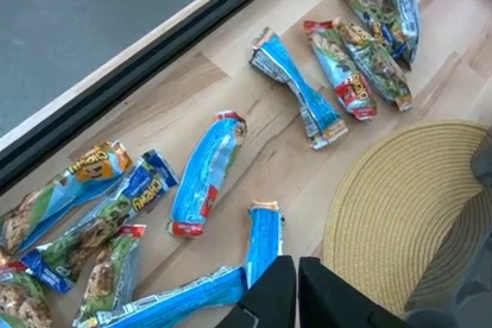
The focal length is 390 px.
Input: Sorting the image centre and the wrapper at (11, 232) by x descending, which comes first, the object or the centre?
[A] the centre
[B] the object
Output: A
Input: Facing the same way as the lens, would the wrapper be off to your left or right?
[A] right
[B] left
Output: B
